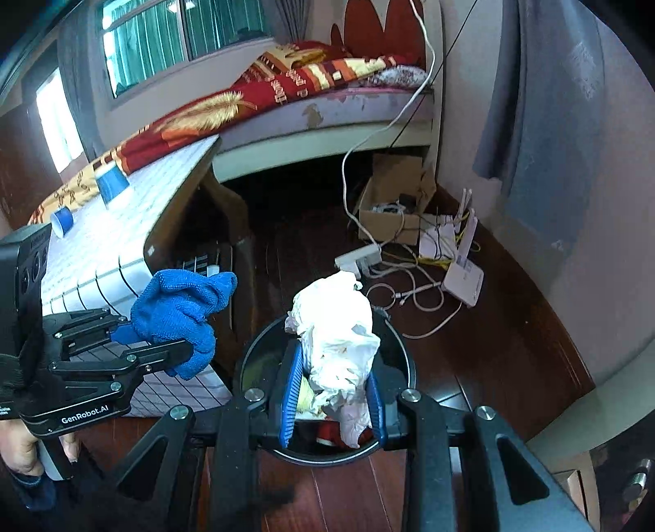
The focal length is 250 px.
Report the depth value at the crumpled white paper wad. Answer in inches. Answer: 4.4
In this picture, how far from the camera is point [525, 274] in inches? Answer: 22.5
Determine the distance from the bed at [287, 98] to point [193, 179]. Answer in inches. Answer: 17.1
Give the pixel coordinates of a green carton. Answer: no green carton visible
Along the viewing direction, how far away is point [197, 446] in inches? Answer: 2.4
So how far away from us is the blue cloth at [180, 303] in this picture in inches? Answer: 6.0
